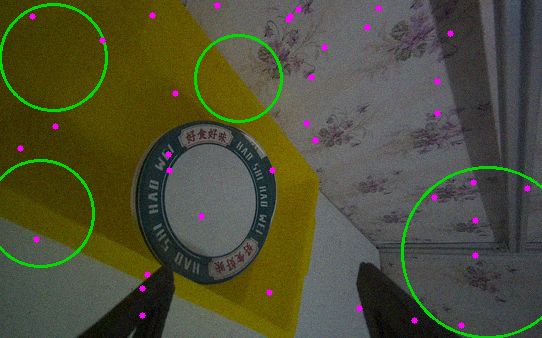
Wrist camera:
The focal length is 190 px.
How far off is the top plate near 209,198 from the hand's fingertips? 166 millimeters
